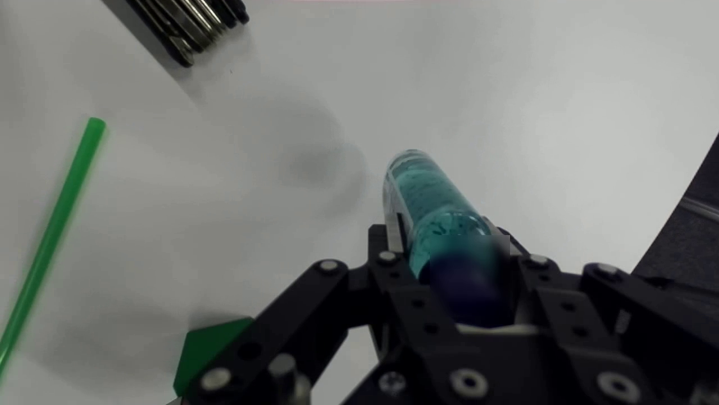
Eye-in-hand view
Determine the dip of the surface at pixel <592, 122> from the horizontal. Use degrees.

0

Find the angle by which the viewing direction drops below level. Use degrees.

62

